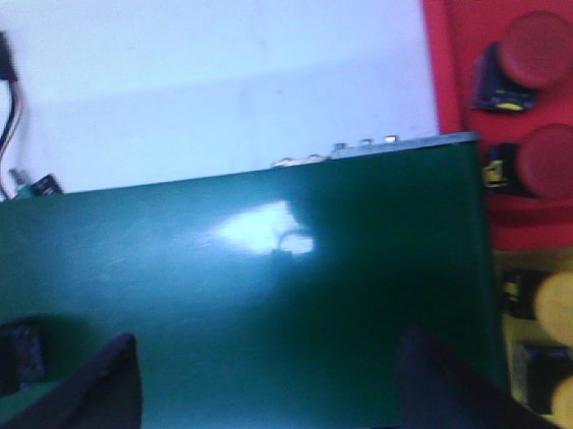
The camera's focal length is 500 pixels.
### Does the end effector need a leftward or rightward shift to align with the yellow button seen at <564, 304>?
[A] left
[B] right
B

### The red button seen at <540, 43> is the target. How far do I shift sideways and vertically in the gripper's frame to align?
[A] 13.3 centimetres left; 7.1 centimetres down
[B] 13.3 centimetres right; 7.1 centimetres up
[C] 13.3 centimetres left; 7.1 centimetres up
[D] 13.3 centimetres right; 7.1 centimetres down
B

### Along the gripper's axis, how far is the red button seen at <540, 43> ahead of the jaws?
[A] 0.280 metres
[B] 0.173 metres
B

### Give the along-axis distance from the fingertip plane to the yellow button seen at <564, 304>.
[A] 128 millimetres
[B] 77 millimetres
A

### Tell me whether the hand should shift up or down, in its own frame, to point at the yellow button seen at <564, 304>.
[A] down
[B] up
A

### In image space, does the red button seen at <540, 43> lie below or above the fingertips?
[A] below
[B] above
B

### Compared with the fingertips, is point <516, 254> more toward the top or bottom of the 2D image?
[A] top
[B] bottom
A

